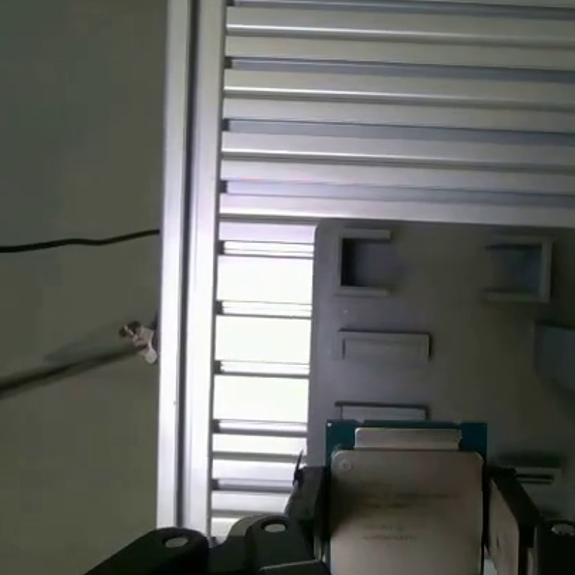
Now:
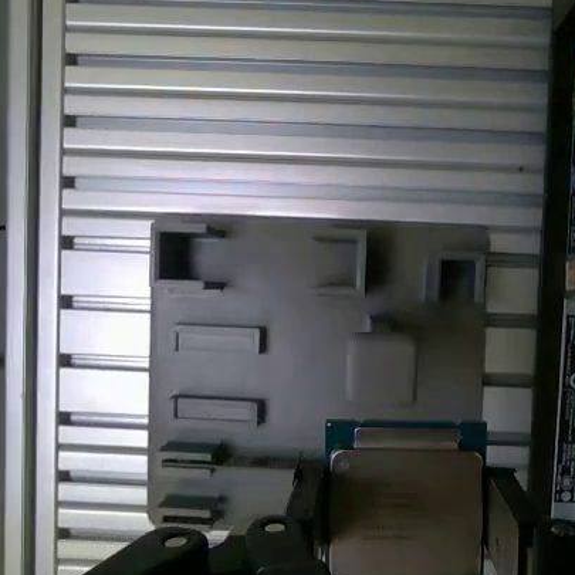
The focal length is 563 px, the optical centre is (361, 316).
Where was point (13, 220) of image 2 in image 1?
[168, 224]
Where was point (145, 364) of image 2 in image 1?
[304, 371]
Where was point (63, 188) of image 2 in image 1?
[219, 192]
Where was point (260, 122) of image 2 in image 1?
[424, 127]
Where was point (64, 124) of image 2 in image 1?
[222, 127]
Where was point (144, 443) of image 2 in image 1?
[302, 451]
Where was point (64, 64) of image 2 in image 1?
[223, 67]
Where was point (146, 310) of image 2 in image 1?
[307, 316]
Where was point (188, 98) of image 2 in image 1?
[350, 102]
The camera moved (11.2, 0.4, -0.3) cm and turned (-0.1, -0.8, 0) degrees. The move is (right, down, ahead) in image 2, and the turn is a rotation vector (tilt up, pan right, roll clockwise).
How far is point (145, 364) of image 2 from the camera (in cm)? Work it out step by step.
In image 1: (304, 371)
Lens distortion: small
Corrected for the turn = (304, 371) rotated by (0.1, 0.8, 0) degrees = (312, 370)
Parallax in x = 312 - 145 = 167 px
Pixels from centre = 312 - 361 = -49 px
Depth = (focal length * move right - pixels from centre * move ahead) / parallax = (563 * 11.2 - (-49) * (-0.3)) / 167 = (6305.6 - 14.7) / 167 = 6290.9 / 167 = 37.7 cm
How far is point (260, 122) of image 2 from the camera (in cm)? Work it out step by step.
In image 1: (424, 127)
Lens distortion: small
Corrected for the turn = (424, 127) rotated by (0.1, 0.8, 0) degrees = (432, 126)
Parallax in x = 432 - 260 = 172 px
Pixels from centre = 432 - 361 = 71 px
Depth = (focal length * move right - pixels from centre * move ahead) / parallax = (563 * 11.2 - 71 * (-0.3)) / 172 = (6305.6 - (-21.3)) / 172 = 6326.9 / 172 = 36.8 cm
